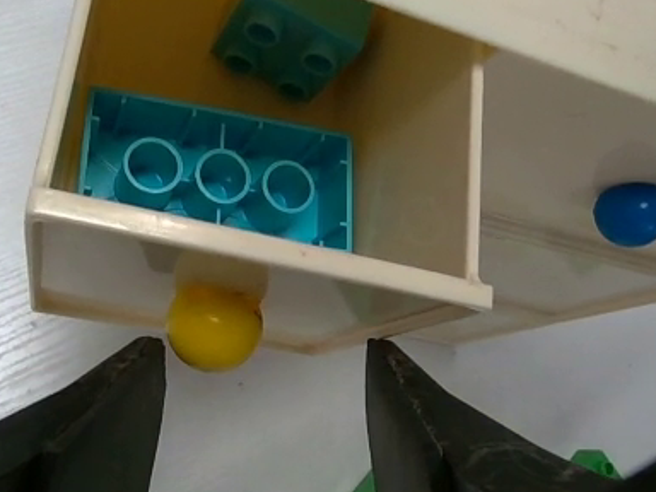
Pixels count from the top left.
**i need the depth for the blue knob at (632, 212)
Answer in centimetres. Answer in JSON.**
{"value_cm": 18.2}

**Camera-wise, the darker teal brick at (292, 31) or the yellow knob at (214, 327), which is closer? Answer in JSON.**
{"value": "yellow knob"}

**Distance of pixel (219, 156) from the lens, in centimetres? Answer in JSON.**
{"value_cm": 14.9}

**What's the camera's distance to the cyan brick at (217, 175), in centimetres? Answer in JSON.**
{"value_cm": 15.5}

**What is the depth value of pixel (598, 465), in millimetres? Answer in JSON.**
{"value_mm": 386}

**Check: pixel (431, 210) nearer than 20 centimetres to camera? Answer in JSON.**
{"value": true}

